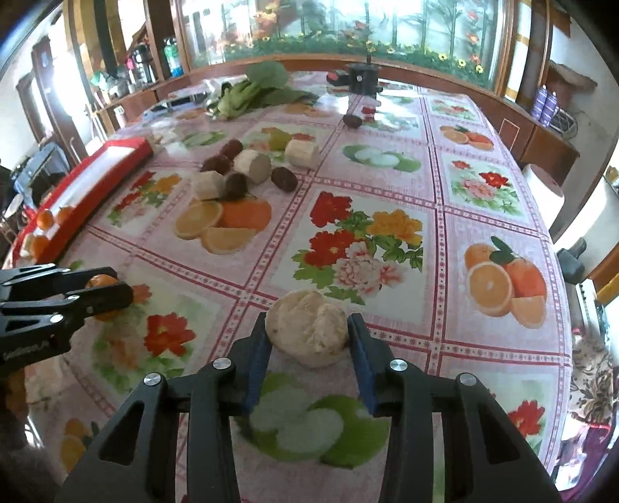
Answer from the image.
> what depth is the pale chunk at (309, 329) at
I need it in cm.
9.8 cm
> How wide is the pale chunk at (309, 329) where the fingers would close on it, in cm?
3.8 cm
